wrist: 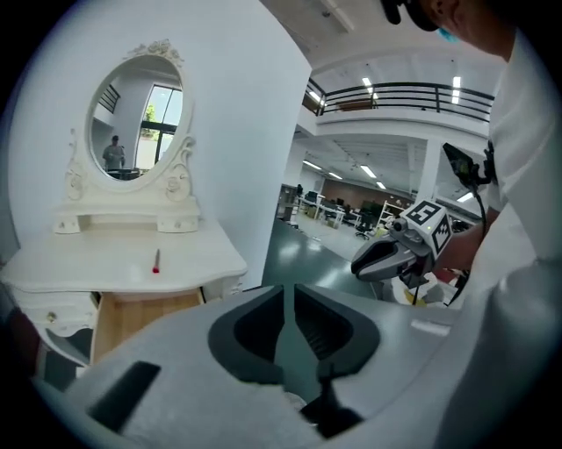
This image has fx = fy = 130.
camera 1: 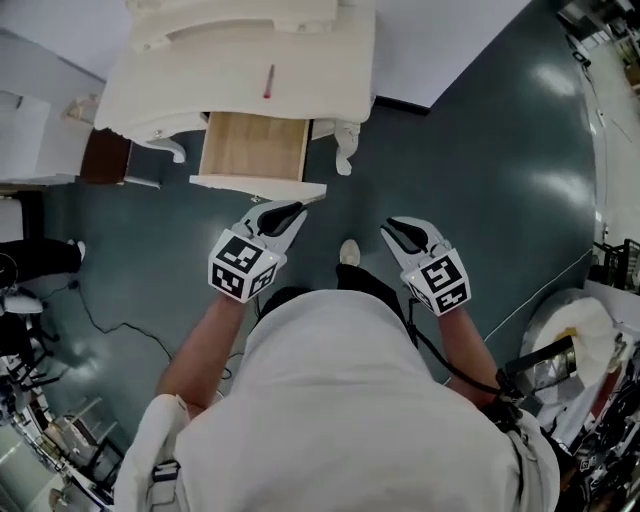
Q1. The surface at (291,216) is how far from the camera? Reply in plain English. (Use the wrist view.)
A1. The image puts the surface at (291,216) at a depth of 441.1 cm.

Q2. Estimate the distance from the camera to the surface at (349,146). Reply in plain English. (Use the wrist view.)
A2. The distance between the lens and the surface at (349,146) is 297.2 cm.

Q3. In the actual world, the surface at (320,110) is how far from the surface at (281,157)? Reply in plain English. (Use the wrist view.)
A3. The distance separating the surface at (320,110) and the surface at (281,157) is roughly 335.3 cm.

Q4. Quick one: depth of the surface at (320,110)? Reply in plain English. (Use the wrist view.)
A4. The image puts the surface at (320,110) at a depth of 279.2 cm.

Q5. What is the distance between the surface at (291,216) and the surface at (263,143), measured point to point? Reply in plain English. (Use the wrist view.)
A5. As the crow flies, the surface at (291,216) to the surface at (263,143) is 370.9 cm.

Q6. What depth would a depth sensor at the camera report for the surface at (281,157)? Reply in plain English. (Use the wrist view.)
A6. The image puts the surface at (281,157) at a depth of 84.2 cm.

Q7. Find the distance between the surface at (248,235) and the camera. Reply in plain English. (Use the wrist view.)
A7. From the lens, the surface at (248,235) is about 90.9 cm away.

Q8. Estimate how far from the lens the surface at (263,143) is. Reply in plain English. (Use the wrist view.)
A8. The camera's distance to the surface at (263,143) comes out to 72.8 cm.

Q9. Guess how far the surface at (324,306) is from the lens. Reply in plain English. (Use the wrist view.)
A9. From the lens, the surface at (324,306) is about 6.6 cm away.

